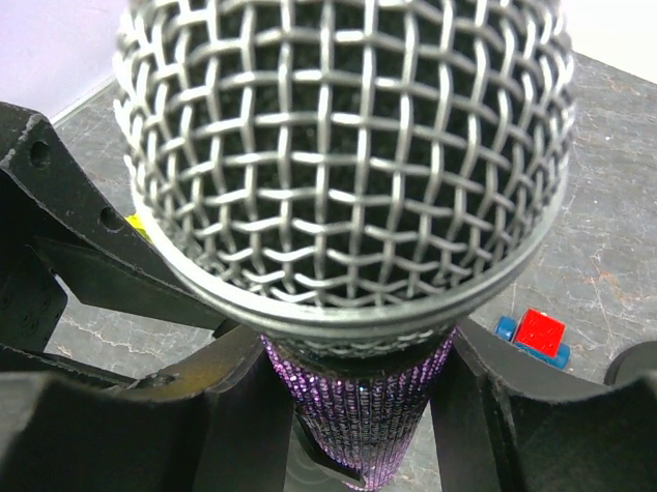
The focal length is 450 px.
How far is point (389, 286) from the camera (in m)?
0.057
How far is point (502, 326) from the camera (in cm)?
39.0
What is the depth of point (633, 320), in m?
0.414
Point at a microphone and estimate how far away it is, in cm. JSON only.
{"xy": [345, 123], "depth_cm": 4.8}
